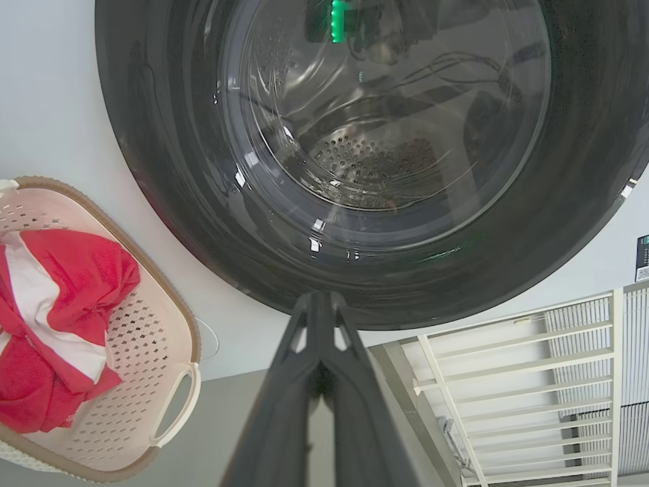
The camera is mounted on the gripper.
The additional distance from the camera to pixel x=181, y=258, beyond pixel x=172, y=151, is 84 millimeters.
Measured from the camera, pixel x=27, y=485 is 377 millimeters away.
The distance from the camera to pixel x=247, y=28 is 345 millimeters.
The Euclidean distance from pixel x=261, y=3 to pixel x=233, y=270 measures 265 millimeters.
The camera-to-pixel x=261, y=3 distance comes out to 333 millimeters.
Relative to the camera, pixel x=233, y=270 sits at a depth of 415 millimeters.
